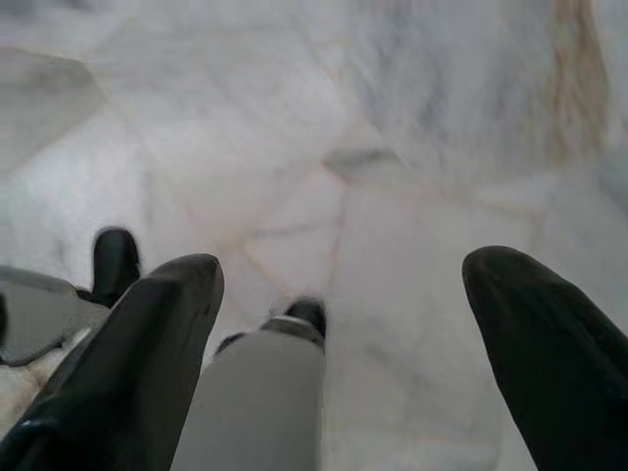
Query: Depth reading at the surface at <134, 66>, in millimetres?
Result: 631
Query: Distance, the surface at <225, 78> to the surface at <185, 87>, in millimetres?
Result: 64
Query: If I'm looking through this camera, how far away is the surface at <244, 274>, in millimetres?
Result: 626
